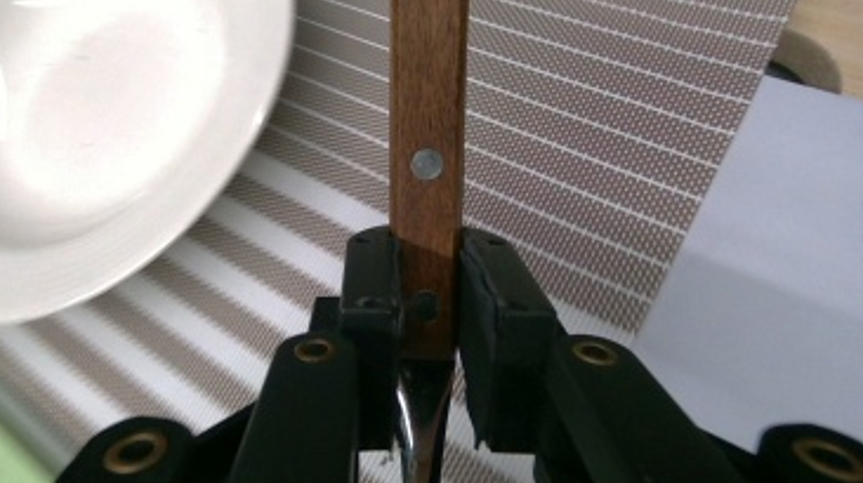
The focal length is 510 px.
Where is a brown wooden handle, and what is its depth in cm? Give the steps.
Position in the image: (413, 36)
Endpoints: (391, 152), (464, 153)
Span in the image = sqrt((464 - 391)**2 + (153 - 152)**2) = 73 px
Actual span ~ 1.3 cm
Distance from the camera = focal length * actual span / span in the image = 510 * 1.3 / 73 = 9.1 cm
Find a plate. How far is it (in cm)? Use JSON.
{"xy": [81, 64], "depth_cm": 24.7}
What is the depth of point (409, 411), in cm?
9.2
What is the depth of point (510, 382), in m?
0.074
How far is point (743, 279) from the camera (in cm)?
15.7
